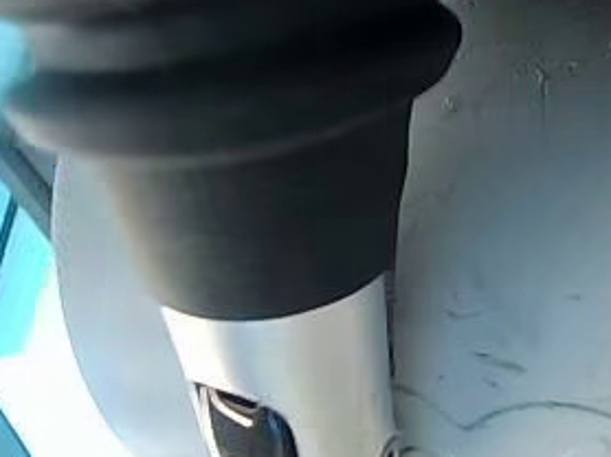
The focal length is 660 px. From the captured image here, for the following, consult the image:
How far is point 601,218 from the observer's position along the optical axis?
0.067 metres

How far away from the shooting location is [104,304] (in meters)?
0.099

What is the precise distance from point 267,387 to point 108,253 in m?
0.037

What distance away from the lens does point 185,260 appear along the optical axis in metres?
0.065

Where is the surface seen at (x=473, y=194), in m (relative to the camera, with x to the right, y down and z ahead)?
(0.019, -0.004, 0.074)

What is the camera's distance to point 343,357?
0.070 meters

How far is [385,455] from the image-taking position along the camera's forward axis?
0.080 meters

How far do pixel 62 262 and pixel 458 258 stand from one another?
0.192 ft

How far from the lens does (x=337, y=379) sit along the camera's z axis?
0.232ft

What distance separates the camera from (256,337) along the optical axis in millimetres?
67

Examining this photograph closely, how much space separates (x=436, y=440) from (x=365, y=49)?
50 mm

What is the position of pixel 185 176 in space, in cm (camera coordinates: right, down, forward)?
(-1.0, -0.4, 6.0)

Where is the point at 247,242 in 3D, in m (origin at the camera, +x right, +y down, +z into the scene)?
(-0.005, 0.001, 0.062)

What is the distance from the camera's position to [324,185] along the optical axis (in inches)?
2.38

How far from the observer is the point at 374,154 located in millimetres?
61
